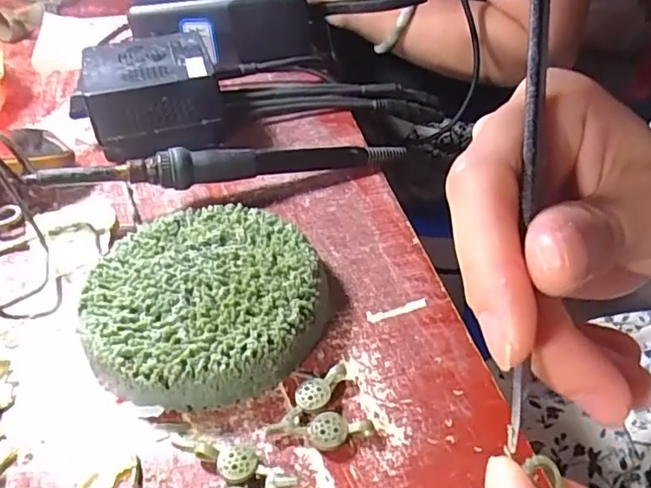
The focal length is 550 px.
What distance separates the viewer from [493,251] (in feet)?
0.381

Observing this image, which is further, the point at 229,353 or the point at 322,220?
the point at 322,220

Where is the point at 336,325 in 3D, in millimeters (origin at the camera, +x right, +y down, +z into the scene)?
(5, 37, 249)

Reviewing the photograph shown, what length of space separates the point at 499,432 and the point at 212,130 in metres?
0.247

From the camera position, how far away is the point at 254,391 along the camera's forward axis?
0.222 metres

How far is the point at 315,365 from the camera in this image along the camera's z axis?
0.234 metres

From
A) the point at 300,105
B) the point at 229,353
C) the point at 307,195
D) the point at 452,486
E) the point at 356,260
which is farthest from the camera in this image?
the point at 300,105

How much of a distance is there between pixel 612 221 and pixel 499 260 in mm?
32

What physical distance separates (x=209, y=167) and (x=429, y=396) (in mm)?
169

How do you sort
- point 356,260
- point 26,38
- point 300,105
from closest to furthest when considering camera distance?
1. point 356,260
2. point 300,105
3. point 26,38

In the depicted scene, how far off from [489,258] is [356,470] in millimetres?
117

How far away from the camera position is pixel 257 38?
426 millimetres

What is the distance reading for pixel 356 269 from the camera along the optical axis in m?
0.276

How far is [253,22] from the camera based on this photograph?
1.348 ft

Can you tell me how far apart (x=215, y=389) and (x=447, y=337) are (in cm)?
10.1

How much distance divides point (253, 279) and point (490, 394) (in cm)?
10.9

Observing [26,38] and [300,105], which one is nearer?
[300,105]

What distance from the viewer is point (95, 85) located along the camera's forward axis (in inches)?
12.97

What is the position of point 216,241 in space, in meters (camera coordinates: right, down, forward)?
(-0.050, -0.001, 0.256)

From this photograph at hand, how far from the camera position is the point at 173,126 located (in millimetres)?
344

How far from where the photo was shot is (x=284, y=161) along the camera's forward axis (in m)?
0.318

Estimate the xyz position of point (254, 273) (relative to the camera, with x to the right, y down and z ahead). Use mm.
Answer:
(-31, 13, 243)

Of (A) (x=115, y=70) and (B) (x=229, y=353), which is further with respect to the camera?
(A) (x=115, y=70)
